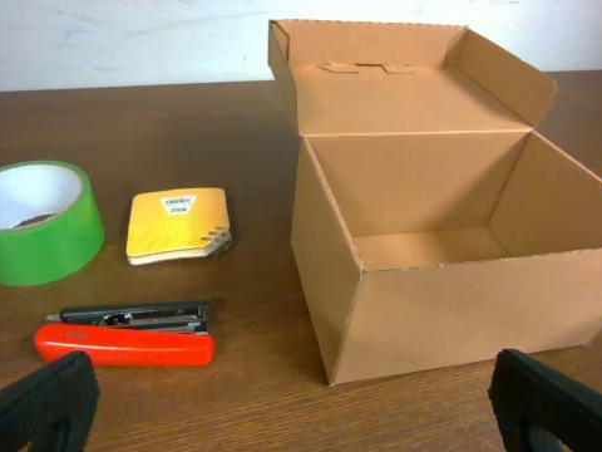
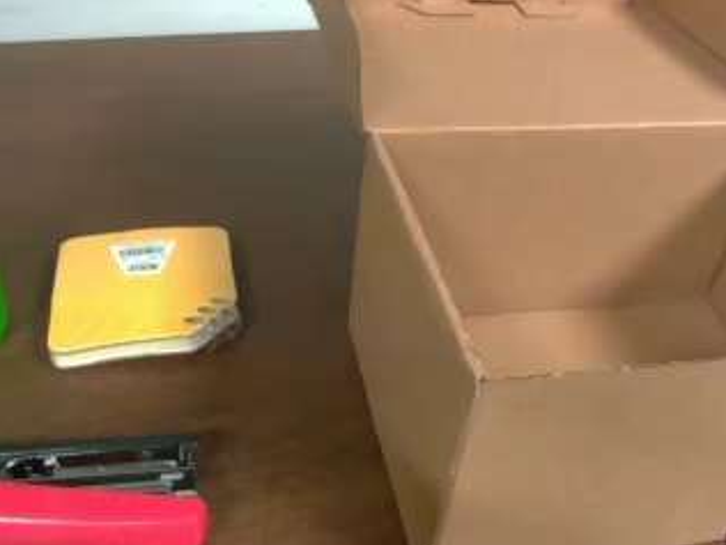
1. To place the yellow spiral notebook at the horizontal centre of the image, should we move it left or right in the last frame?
right
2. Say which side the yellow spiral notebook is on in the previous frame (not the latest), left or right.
left
